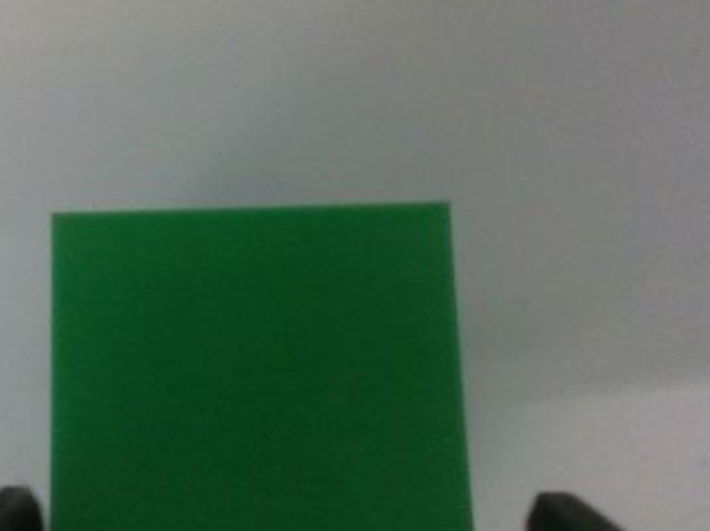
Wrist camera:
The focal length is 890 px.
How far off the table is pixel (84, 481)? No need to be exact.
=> It's 53 mm up.
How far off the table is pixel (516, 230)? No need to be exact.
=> Its height is 0 mm.
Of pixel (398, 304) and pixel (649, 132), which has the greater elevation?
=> It's pixel (398, 304).
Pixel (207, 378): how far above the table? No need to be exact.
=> It's 52 mm up.
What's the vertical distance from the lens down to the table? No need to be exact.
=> The camera is at 161 mm.
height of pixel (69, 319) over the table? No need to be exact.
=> Its height is 52 mm.
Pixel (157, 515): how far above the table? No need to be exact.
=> Its height is 53 mm.
